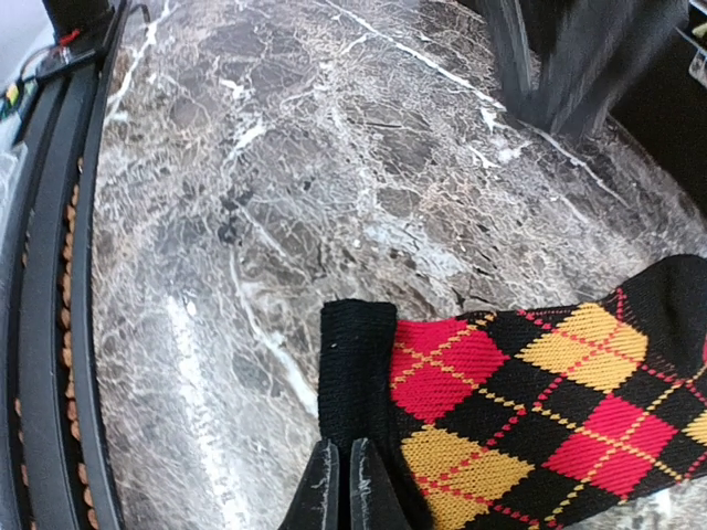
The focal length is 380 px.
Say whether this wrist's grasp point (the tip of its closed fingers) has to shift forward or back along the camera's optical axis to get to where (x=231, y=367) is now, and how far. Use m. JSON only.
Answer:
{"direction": "forward", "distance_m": 0.020}

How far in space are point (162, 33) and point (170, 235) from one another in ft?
0.740

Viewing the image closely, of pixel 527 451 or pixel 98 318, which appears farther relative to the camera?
pixel 98 318

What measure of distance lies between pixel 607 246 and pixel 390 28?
20.8 cm

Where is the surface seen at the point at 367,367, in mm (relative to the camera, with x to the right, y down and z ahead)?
(7, 28, 103)

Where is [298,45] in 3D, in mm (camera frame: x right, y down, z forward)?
(-30, -145, 220)

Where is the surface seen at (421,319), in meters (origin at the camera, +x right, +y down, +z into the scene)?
(0.026, 0.018, 0.122)

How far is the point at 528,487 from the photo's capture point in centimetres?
8.7

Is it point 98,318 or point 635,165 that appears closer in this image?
point 98,318

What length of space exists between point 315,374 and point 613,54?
137mm

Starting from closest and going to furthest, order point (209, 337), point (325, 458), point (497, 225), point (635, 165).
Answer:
point (325, 458) < point (209, 337) < point (497, 225) < point (635, 165)

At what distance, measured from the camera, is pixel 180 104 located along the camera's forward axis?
18.8cm

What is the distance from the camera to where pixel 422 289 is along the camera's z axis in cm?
12.8

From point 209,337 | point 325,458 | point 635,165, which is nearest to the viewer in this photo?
point 325,458

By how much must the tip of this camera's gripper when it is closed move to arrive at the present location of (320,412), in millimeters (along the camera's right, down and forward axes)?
(-6, -12, 3)

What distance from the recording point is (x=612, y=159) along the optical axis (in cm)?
16.8

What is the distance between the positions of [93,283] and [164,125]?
0.096m

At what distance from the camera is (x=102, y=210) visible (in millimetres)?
149

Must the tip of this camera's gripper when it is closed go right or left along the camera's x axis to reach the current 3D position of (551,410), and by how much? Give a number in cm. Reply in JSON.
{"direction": "right", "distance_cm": 6.3}

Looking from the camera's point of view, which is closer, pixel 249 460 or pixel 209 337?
pixel 249 460

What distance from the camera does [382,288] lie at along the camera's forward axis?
0.421 ft

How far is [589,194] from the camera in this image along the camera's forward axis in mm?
153

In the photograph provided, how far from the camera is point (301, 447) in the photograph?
0.101 m

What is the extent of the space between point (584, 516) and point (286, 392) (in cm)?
10.2

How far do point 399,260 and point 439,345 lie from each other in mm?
36

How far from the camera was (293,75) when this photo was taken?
199 mm

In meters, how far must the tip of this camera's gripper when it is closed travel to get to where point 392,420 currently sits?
0.017
